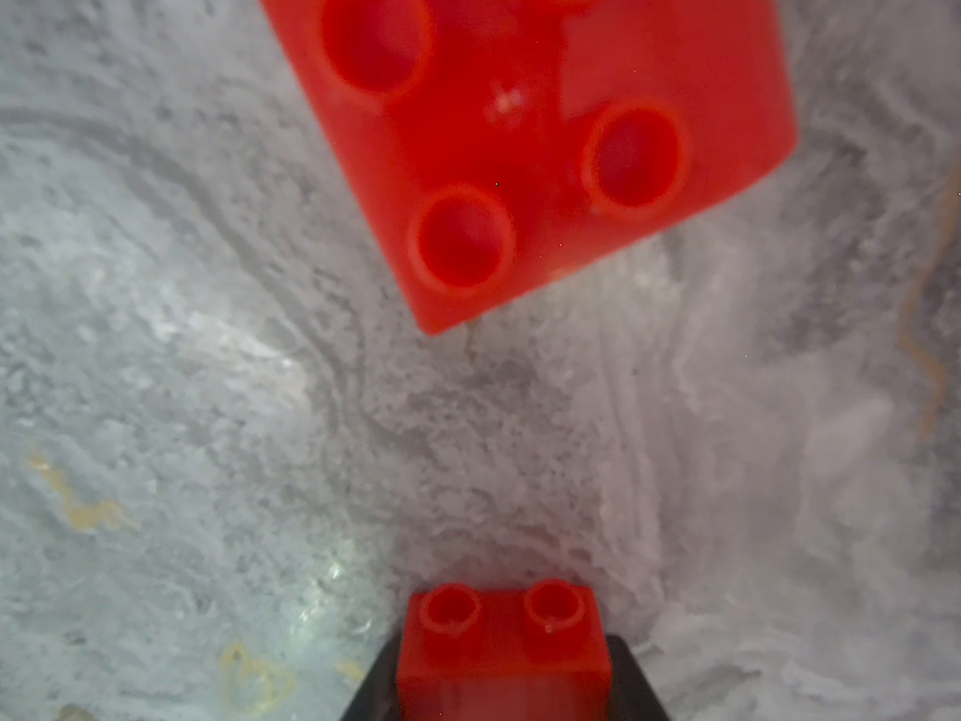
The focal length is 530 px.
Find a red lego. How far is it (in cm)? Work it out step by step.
Position in the image: (502, 677)
Edges: (402, 715), (607, 701)
Size in pixels = sqrt((607 - 402)**2 + (715 - 701)**2) = 205 px
Real size ~ 3.1 cm
Depth = focal length * real size / size in pixels = 530 * 3.1 / 205 = 8.0 cm
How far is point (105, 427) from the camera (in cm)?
7.6
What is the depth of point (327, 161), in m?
0.065
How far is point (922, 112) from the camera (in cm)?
6.8
